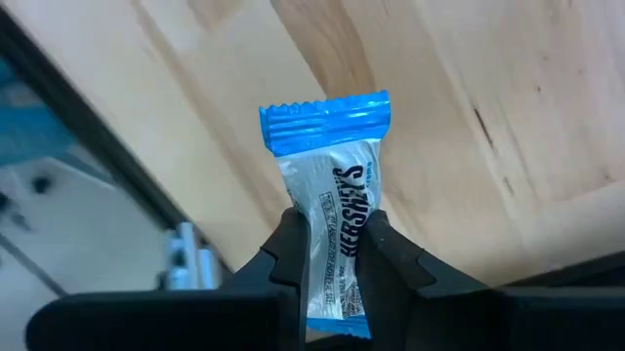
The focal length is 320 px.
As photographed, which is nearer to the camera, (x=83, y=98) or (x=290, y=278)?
(x=290, y=278)

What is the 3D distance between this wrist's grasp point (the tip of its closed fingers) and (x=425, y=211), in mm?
55

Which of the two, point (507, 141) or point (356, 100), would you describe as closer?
point (356, 100)

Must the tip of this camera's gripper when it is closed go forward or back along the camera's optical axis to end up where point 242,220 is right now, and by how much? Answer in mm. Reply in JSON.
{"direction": "forward", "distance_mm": 54}

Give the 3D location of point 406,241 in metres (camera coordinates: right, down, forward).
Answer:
(0.024, 0.017, 0.080)

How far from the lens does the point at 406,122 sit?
0.418 ft

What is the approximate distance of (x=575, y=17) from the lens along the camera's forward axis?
103mm

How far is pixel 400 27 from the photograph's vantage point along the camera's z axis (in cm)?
11.2

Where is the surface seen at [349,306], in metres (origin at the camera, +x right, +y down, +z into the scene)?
(0.012, 0.043, 0.103)

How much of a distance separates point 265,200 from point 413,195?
6.9 centimetres

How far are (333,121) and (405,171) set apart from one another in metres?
0.067

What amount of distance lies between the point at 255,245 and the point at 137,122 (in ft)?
0.273

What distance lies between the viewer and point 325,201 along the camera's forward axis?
0.089m

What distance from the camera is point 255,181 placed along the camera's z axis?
5.95 inches

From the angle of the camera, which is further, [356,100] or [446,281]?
[356,100]

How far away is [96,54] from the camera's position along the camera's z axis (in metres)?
0.133

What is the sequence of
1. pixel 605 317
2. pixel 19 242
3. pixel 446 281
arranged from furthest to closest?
pixel 19 242, pixel 446 281, pixel 605 317

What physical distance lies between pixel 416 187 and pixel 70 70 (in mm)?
160

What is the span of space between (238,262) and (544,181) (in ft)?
0.501

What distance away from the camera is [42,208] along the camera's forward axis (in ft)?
3.191

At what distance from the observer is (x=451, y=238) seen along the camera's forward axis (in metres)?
0.150

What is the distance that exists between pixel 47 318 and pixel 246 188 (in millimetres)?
119

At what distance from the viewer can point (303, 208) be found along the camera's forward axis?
0.091 meters

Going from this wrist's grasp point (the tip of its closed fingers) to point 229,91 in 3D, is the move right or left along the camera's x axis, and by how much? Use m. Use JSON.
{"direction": "left", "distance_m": 0.045}

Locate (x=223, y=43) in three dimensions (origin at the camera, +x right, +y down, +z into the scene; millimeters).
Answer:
(-34, -51, 123)

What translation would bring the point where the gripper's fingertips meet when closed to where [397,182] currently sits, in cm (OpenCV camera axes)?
(2.8, -1.4, 3.1)

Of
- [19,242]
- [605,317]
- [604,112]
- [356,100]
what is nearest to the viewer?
[605,317]
